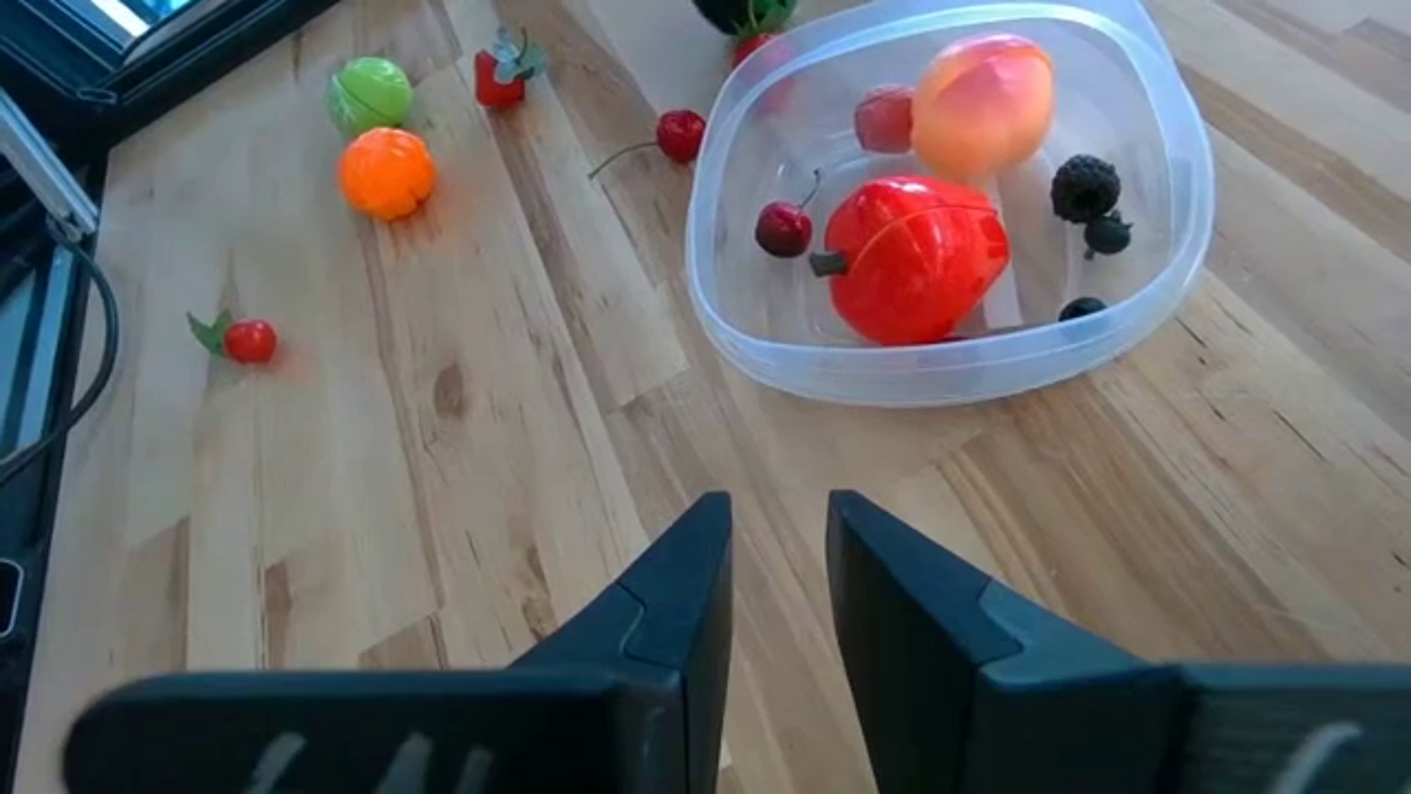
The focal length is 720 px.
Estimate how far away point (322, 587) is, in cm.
31.9
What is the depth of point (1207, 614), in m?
0.21
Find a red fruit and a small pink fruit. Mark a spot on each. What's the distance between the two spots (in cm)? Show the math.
Red fruit: at (918, 241), depth ≈ 24.5 cm
Small pink fruit: at (885, 109), depth ≈ 31.4 cm
Difference across the image ≈ 7.4 cm
Depth difference = 31.4 − 24.5 = 6.9 cm
Straight-line distance = √(difference across the image² + depth difference²) = √(7.4² + 6.9²) = 10.1 cm
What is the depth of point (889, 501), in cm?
25.2
